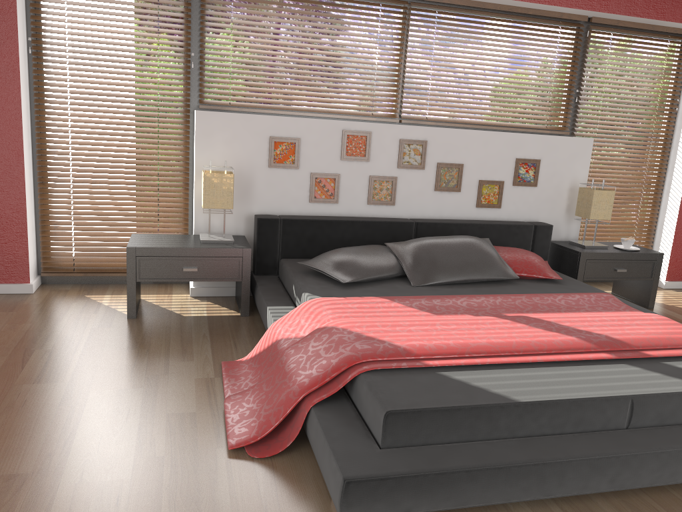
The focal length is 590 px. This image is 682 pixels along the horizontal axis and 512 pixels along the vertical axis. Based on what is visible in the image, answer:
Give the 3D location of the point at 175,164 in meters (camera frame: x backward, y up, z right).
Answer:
(-3.97, 0.62, -1.11)

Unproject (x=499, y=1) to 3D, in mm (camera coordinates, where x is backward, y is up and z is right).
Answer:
(-4199, 1806, 1124)

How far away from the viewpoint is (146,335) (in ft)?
10.4

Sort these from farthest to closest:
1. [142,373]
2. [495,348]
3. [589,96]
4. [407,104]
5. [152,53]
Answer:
[589,96], [407,104], [152,53], [142,373], [495,348]

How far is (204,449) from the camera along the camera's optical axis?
2.12 meters

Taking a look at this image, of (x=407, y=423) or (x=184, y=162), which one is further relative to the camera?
(x=184, y=162)

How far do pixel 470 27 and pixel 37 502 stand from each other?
154 inches

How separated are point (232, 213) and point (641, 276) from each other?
2951mm

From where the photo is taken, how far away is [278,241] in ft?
12.5

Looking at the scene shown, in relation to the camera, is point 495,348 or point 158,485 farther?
point 495,348

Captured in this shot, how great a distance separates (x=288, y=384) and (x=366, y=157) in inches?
84.1

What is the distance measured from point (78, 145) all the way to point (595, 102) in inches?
151

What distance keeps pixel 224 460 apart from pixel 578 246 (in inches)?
126

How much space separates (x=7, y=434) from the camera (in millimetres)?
2135

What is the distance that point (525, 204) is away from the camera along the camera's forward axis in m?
4.40

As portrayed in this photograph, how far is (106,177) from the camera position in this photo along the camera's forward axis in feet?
12.7

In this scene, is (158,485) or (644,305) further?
(644,305)

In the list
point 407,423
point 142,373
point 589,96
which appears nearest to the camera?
point 407,423

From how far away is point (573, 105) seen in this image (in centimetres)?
466

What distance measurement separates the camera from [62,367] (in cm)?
272

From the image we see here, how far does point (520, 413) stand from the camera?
1968mm

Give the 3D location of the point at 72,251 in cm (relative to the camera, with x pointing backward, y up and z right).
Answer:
(-392, 3, -178)

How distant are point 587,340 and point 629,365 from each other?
0.18 m
